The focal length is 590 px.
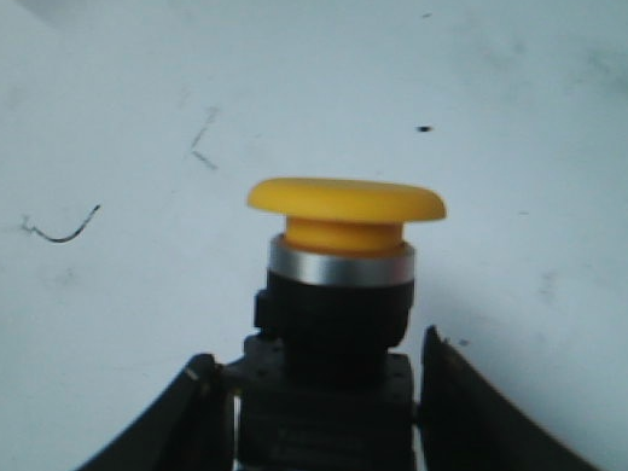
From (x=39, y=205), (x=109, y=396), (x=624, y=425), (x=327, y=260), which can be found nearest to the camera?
(x=327, y=260)

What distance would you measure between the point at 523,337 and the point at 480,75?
12.3cm

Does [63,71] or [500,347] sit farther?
[63,71]

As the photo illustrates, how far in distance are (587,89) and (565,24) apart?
0.033 meters

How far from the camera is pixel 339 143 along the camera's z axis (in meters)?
0.294

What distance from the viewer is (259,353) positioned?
112 mm

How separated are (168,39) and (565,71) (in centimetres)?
20.4

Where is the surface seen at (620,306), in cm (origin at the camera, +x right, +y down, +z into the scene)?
(12.9, 3.0, 25.4)

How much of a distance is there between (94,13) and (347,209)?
0.300 meters

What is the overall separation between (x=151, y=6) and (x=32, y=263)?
156 millimetres

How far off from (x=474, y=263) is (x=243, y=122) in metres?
0.136

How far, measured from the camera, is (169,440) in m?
0.080

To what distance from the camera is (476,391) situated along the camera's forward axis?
0.092 meters

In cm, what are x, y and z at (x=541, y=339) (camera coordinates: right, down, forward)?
(9.8, 4.5, 25.9)

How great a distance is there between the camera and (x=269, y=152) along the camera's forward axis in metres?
0.302

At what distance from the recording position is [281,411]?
9.7 cm

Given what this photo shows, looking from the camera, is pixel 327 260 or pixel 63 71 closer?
pixel 327 260

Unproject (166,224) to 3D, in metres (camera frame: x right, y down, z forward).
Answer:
(-0.077, -0.006, 0.310)

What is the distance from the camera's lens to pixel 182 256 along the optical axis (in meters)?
0.305

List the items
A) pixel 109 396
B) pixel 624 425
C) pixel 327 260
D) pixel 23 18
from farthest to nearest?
pixel 23 18 > pixel 109 396 > pixel 624 425 > pixel 327 260

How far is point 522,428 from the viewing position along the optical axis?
0.269 feet

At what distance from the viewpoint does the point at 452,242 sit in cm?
27.4

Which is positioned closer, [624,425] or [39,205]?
[624,425]
